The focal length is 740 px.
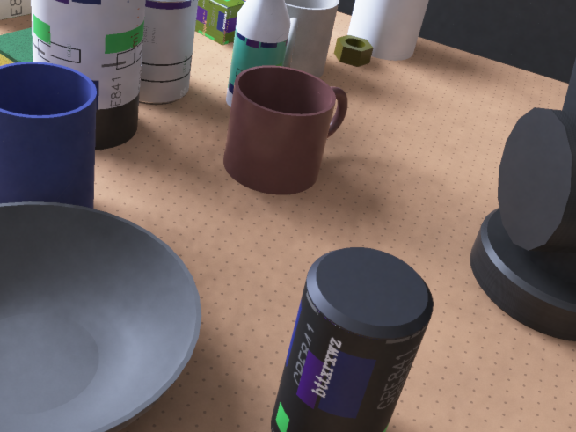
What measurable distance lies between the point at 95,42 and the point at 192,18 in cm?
12.9

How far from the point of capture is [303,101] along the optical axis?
66.7cm

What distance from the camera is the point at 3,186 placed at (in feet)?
1.655

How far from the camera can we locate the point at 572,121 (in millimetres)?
500

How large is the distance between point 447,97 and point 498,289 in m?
0.347

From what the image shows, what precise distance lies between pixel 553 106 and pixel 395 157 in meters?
0.276

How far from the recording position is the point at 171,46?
0.682m

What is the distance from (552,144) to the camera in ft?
1.659

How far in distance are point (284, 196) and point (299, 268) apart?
0.092 meters

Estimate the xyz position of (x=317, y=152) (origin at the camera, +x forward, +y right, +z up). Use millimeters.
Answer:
(630, 25, 54)

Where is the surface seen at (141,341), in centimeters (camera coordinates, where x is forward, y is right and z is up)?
(46.5, -9.1, -7.8)

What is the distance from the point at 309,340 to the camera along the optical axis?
1.225ft

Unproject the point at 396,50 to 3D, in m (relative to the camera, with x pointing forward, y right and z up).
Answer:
(0.894, 0.131, 0.200)

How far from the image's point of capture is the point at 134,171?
2.055 feet

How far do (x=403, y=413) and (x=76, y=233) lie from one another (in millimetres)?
244

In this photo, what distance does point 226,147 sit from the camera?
646 mm

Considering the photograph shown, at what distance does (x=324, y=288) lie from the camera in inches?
14.42
